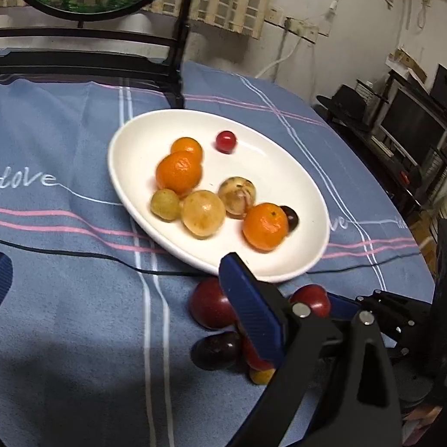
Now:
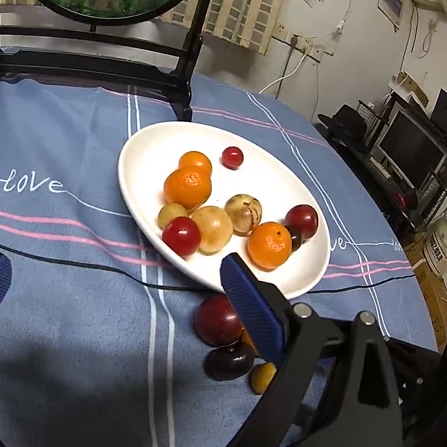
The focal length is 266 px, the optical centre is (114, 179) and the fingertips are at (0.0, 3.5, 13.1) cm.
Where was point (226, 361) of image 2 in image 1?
[223, 346]
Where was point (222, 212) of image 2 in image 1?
[214, 196]
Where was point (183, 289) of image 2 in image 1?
[178, 274]
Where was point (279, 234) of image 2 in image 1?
[274, 214]
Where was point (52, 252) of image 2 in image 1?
[47, 243]
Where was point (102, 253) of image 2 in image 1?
[95, 241]
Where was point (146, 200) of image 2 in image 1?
[137, 187]
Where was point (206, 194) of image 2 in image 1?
[197, 178]
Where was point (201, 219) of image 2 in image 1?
[192, 204]
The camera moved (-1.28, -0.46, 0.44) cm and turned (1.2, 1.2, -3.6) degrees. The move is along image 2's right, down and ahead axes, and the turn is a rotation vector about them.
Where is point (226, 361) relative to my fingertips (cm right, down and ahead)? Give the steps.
In image 1: (223, 346)
Lens distortion: too large to triangulate
Estimated depth ≈ 13.1 cm
Right of the camera ≈ 7.2 cm
Down from the camera ≈ 11.8 cm
From the fingertips = (right, down, depth) - fingertips = (7.2, 11.8, 13.1) - (0.0, 3.5, 13.1) = (7.2, 8.3, 0.0) cm
Between the fingers? no
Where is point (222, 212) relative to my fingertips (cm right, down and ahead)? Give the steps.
In image 1: (214, 196)
Lens distortion: too large to triangulate
Estimated depth ≈ 20.9 cm
Right of the camera ≈ 9.0 cm
Down from the camera ≈ 2.8 cm
From the fingertips = (right, down, depth) - fingertips = (9.0, 2.8, 20.9) - (0.0, 3.5, 13.1) = (9.0, -0.7, 7.8) cm
Between the fingers? no
